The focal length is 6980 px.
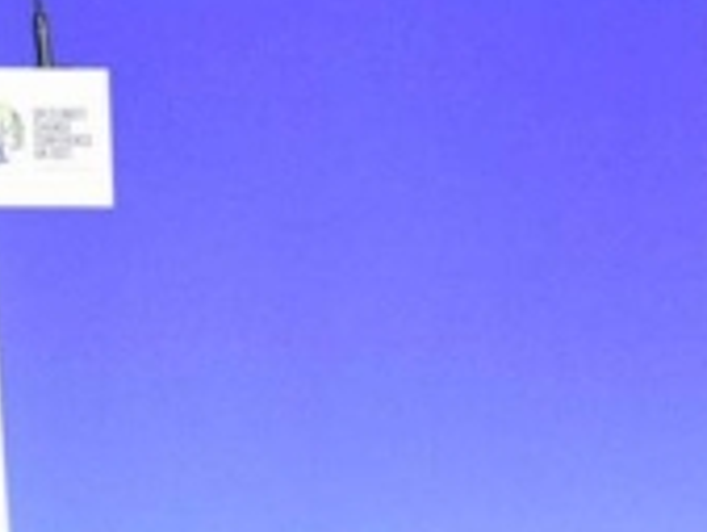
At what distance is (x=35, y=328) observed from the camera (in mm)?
12950

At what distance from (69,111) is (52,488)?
5028 millimetres

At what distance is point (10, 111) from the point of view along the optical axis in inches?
311

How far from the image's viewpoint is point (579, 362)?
1372 centimetres

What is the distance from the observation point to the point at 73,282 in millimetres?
12998

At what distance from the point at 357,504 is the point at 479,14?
103cm

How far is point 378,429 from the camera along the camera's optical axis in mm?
13355

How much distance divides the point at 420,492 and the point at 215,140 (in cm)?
81

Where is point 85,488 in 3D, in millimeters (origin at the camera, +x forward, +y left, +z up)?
(12963, 497, -412)

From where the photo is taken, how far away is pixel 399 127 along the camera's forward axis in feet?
44.2

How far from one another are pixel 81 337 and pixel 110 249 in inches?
7.0

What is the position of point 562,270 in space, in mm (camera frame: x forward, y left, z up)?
(13740, -411, -8)

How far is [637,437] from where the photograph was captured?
45.2 ft

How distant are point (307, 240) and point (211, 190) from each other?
0.24 meters

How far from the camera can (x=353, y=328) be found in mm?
13344

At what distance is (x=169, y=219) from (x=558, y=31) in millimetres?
1063

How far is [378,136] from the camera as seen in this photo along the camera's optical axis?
13.4m

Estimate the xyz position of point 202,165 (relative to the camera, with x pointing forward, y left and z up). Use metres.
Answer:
(13.15, 0.28, 0.19)
